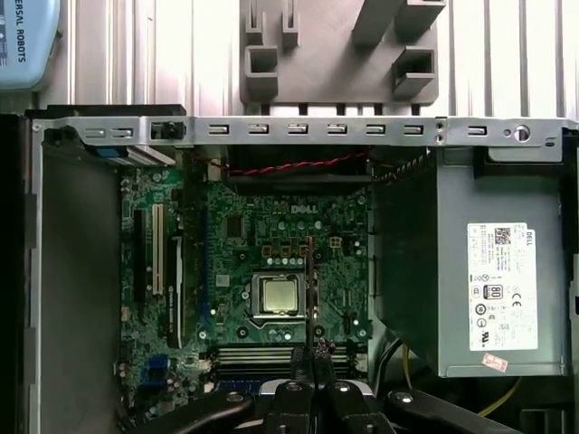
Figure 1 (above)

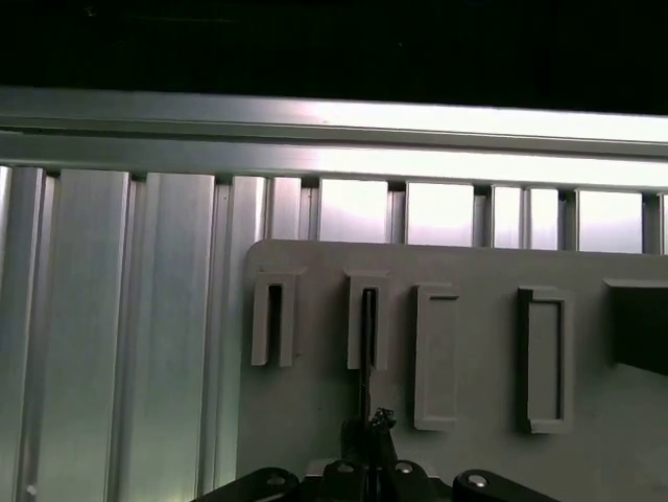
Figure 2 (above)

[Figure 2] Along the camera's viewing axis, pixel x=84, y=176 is 7.3 inches out.
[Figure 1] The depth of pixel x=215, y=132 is 7.9 inches.
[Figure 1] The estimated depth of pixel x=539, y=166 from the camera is 8.2 inches.
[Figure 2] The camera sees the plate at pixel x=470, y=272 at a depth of 7.1 inches.
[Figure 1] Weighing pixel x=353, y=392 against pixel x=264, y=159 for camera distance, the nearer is pixel x=353, y=392.
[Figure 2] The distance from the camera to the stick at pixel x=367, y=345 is 6.3 inches.
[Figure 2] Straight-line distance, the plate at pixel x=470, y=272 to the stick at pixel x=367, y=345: 2.3 inches.
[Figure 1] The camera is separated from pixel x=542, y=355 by 8.5 inches.
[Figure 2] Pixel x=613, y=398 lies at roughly 7.1 inches from the camera.
